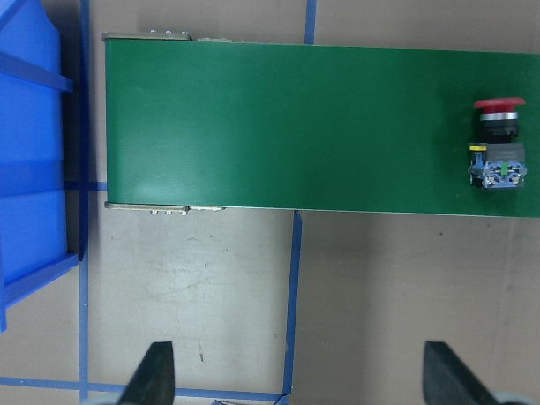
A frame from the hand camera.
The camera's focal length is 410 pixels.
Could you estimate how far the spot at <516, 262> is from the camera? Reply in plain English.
Looking through the camera, the spot at <516, 262> is about 18.2in away.
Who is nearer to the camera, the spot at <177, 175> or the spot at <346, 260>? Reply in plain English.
From the camera's viewpoint, the closer of the spot at <177, 175> and the spot at <346, 260> is the spot at <177, 175>.
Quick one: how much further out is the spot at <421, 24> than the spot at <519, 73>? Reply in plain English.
The distance from the camera to the spot at <421, 24> minus the distance to the spot at <519, 73> comes out to 2.4in.
